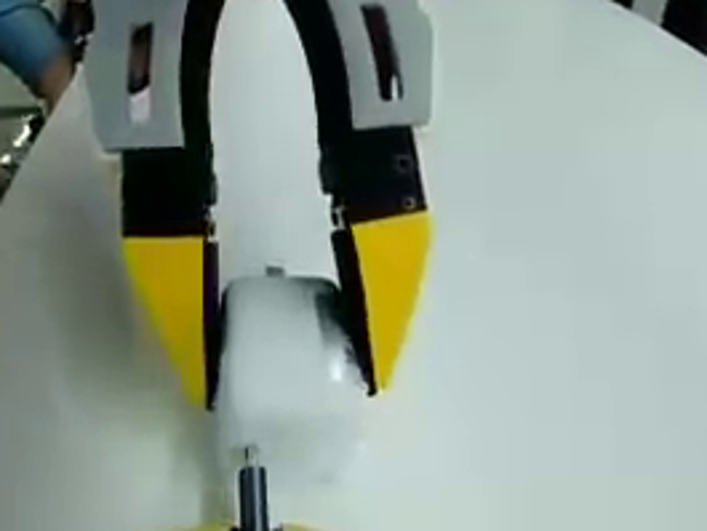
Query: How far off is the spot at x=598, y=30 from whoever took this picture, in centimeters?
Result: Roughly 89.3 cm
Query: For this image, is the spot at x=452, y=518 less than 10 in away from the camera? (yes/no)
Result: Yes
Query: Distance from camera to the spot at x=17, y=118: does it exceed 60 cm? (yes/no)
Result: Yes
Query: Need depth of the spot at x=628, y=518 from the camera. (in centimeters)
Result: Roughly 15.9 cm
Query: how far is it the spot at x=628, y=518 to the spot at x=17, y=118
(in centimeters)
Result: Roughly 184.4 cm
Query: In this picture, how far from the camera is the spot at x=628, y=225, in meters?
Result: Roughly 0.315 m
